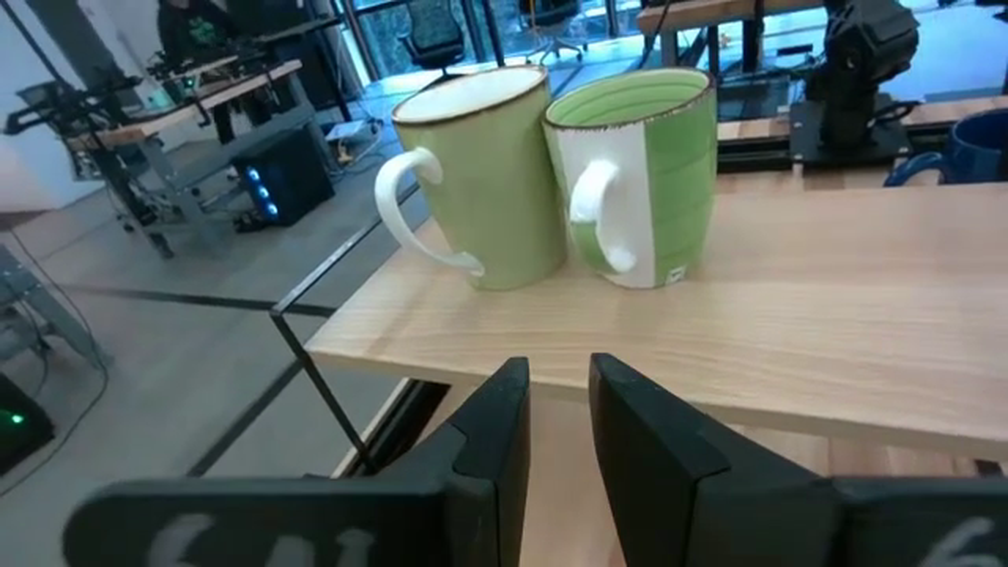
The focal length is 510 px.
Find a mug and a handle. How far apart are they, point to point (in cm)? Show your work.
Mug: pixel (632, 126), depth ~ 22.8 cm
Handle: pixel (610, 257), depth ~ 25.4 cm
Offset across the image ~ 5.7 cm
Depth offset = 25.4 - 22.8 = 2.6 cm
Total distance = sqrt(offset across the image**2 + depth offset**2) = sqrt(5.7**2 + 2.6**2) = 6.3 cm
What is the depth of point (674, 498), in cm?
6.3
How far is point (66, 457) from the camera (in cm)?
192.6
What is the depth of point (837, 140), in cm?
62.6
